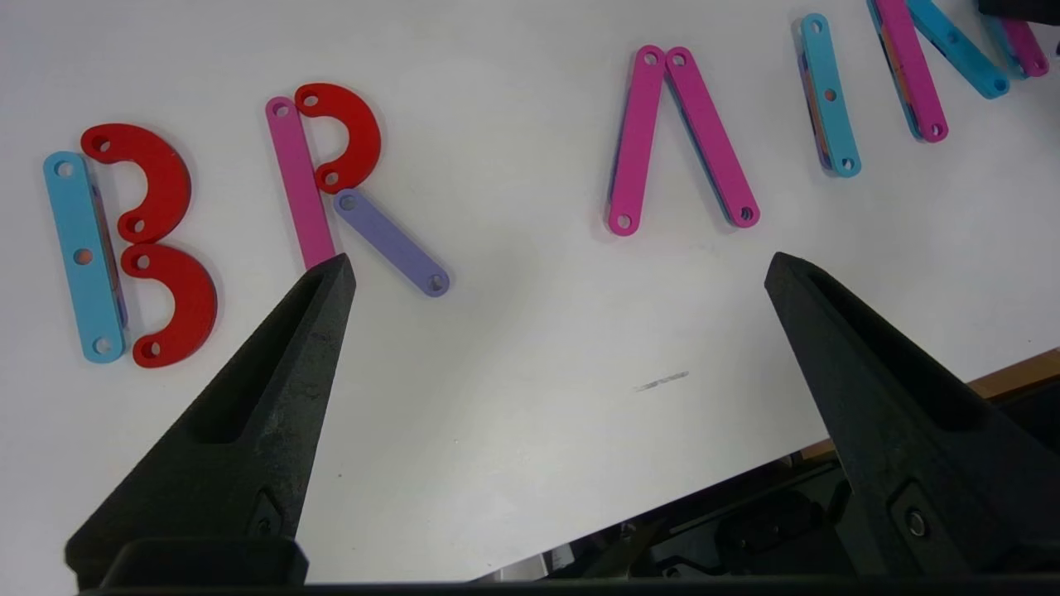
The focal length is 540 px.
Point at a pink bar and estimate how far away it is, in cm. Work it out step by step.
Position in the image: (697, 104)
Edge pixels: (673, 48), (748, 226)
Apparent size = √((748 - 673)² + (226 - 48)²) = 193 px
Real size ≈ 13.2 cm
Depth = focal length · real size / apparent size = 540 · 13.2 / 193 = 36.9 cm
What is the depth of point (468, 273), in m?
0.335
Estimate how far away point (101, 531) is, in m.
0.064
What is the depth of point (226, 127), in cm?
32.3
